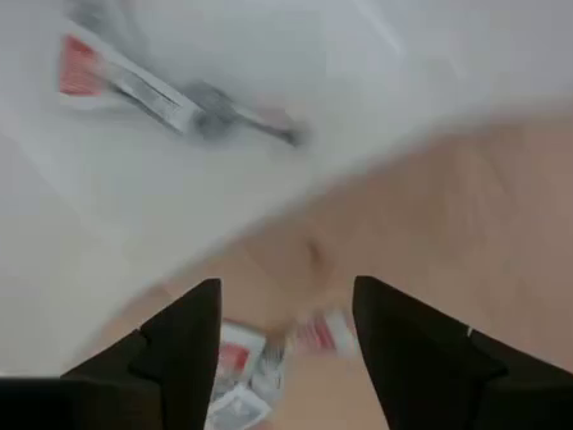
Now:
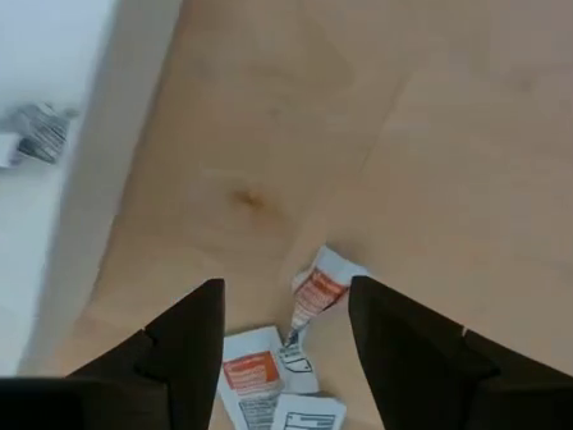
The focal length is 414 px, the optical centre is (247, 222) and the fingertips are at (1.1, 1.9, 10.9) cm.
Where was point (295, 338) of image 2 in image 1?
[281, 357]
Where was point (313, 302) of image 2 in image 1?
[310, 342]
